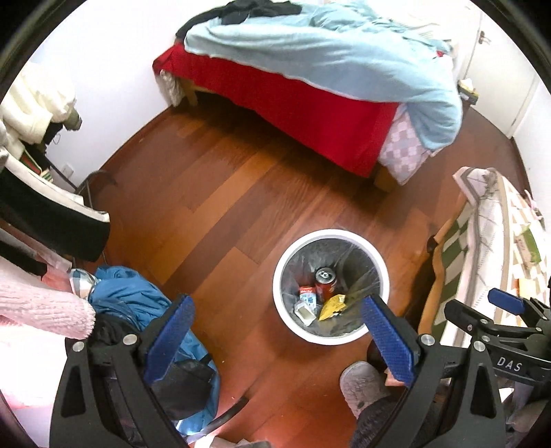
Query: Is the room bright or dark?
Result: Brightly lit.
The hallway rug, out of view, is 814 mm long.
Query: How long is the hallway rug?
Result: 814 mm
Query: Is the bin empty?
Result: No, it has items inside.
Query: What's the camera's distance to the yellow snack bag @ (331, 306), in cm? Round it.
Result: 57 centimetres
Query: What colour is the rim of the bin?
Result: The rim of the bin is white.
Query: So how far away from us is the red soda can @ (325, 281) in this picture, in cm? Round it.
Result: 58 centimetres
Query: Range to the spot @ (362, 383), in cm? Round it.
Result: 49 centimetres
